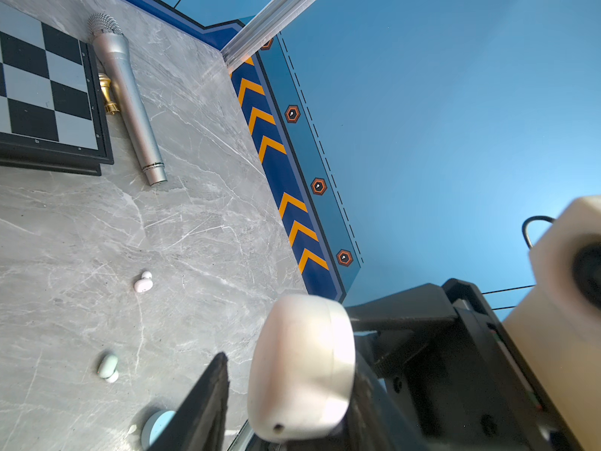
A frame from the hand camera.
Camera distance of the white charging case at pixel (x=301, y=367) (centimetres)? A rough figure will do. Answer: I'd estimate 8 cm.
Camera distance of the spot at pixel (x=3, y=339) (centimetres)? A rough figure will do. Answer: I'd estimate 21 cm.
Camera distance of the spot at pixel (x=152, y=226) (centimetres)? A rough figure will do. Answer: I'd estimate 36 cm.
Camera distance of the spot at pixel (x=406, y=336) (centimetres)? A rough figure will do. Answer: I'd estimate 13 cm.
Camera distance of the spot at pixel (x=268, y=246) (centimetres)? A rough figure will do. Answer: I'd estimate 59 cm.
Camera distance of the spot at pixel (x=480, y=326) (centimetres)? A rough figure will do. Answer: I'd estimate 12 cm.
